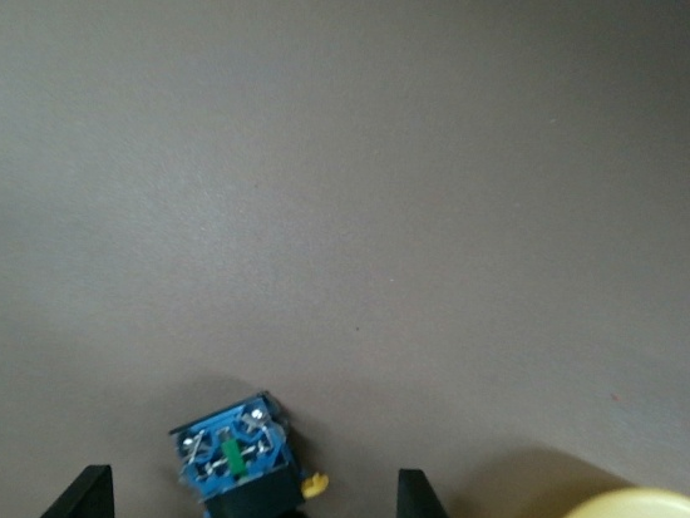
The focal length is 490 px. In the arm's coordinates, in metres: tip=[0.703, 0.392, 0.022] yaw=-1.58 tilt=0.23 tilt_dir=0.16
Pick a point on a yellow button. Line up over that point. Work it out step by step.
Yellow button: pixel (245, 482)
Where the gripper would land: (259, 479)
Error right in the image ≈ -0.004 m
Error up in the image ≈ 0.003 m
Image right, in the arm's axes = (cos(yaw), sin(yaw)) = (cos(-1.58), sin(-1.58)) = (-0.009, -1.000)
Image up, in the arm's axes = (-sin(yaw), cos(yaw)) = (1.000, -0.009)
Move = error right * image right + error up * image up = -0.004 * (-0.009, -1.000) + 0.003 * (1.000, -0.009) = (0.003, 0.004) m
Goal = tip + move = (0.703, 0.392) + (0.003, 0.004) = (0.706, 0.396) m
Length of the move = sqrt(0.003^2 + 0.004^2) = 0.005 m
Lined up already (within 0.02 m)? 0.005 < 0.02, so yes
